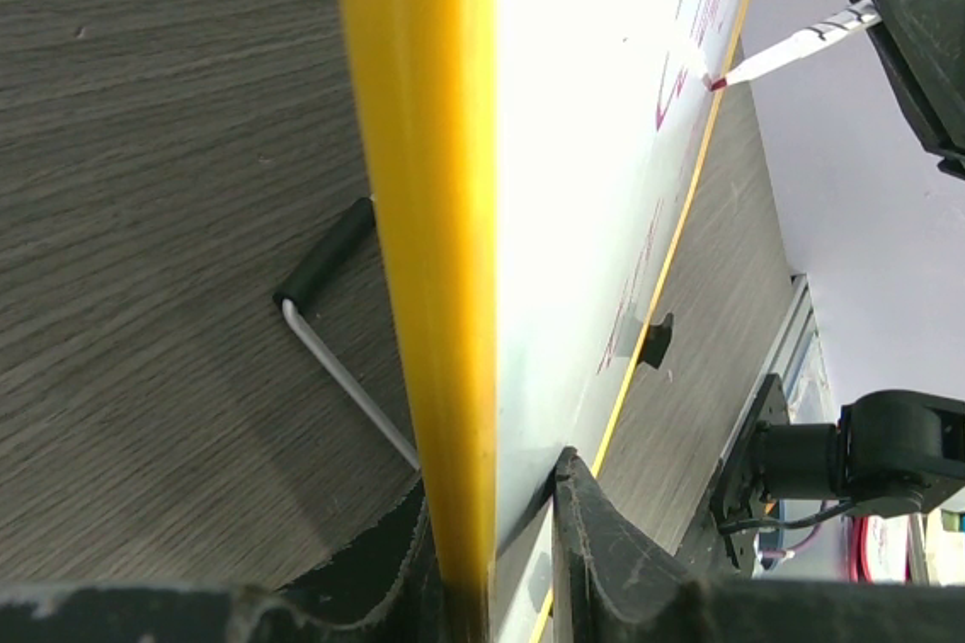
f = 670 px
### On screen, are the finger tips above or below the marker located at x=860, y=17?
below

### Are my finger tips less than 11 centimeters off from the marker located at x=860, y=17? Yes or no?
no

